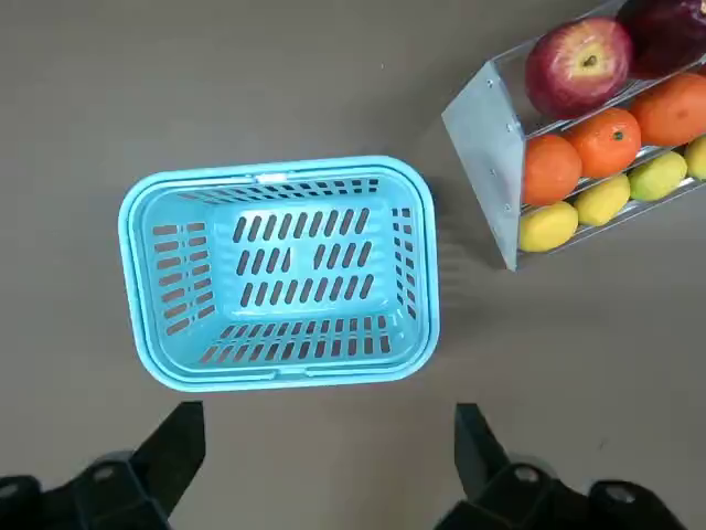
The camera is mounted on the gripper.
How far off are the gripper fingertips from the light blue basket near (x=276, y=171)? Tell me briefly.

About 0.316 m from the light blue basket.

